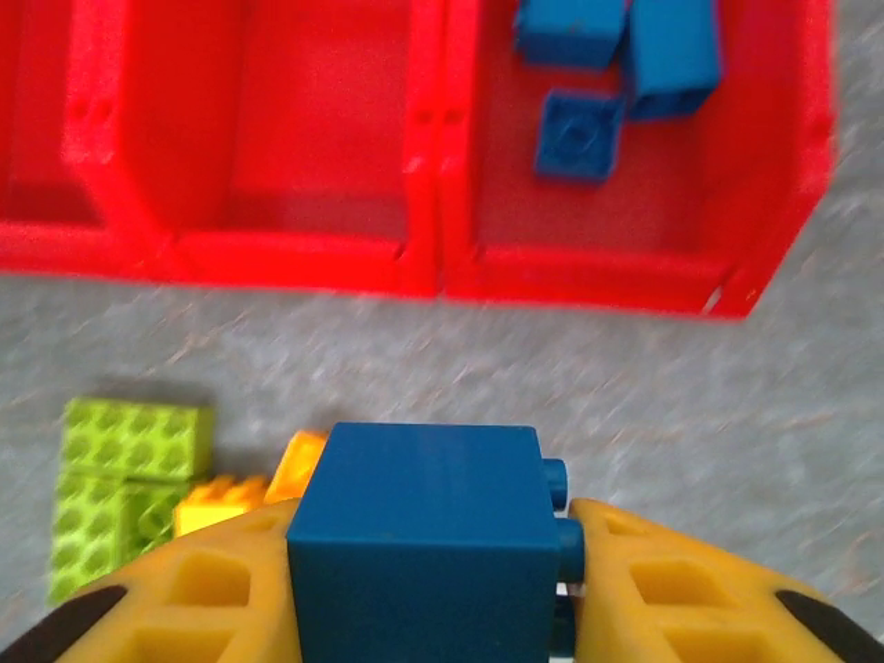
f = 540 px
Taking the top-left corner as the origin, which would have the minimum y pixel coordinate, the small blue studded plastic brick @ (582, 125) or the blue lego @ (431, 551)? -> The small blue studded plastic brick
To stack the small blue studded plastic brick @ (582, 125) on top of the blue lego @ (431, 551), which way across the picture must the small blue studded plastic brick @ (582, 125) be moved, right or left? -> Left
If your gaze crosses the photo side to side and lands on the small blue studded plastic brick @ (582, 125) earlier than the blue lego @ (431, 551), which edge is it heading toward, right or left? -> Left
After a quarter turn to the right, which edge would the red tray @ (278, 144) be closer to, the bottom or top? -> Top
